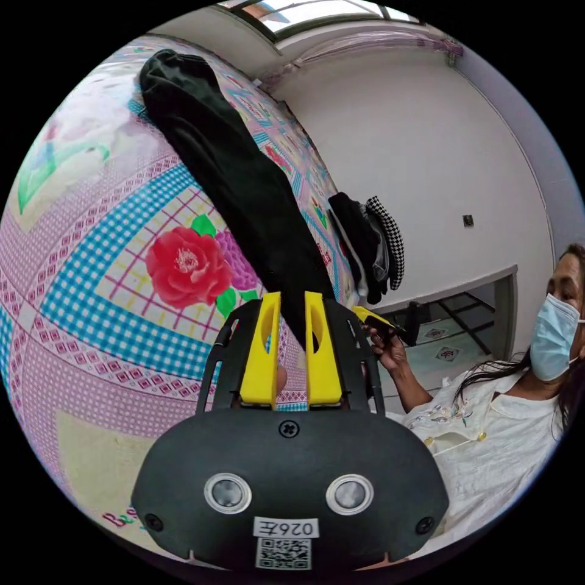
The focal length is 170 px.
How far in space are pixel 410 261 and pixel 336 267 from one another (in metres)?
0.912

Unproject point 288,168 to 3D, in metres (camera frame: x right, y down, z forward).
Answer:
(-0.020, -0.458, 0.501)

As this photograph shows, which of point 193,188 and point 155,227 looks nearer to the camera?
point 155,227

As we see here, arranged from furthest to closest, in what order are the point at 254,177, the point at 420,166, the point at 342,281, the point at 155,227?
the point at 420,166, the point at 342,281, the point at 254,177, the point at 155,227

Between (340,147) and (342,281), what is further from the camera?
(340,147)

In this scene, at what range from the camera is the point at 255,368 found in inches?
2.90

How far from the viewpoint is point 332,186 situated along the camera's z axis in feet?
3.898

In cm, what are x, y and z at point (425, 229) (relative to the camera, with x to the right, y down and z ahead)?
(95.6, -50.8, 97.6)

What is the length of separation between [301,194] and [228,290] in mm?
496

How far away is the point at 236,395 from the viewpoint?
0.065 m

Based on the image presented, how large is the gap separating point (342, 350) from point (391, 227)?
79.2 cm

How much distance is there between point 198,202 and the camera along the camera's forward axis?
164 millimetres

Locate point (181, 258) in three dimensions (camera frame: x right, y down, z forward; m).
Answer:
(-0.105, -0.038, 0.138)

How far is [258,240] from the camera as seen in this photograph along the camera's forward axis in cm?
22.2

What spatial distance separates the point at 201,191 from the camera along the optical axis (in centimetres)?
17.0

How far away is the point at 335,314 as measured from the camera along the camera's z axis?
0.334 ft

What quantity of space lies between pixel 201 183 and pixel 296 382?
309 mm

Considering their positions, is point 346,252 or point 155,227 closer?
point 155,227

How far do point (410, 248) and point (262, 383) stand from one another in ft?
4.597

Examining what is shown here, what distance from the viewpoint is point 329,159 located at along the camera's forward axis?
111.9cm

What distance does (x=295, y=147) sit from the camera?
72.5 cm

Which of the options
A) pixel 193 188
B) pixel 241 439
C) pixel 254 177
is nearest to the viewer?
pixel 241 439

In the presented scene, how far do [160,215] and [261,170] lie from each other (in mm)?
235
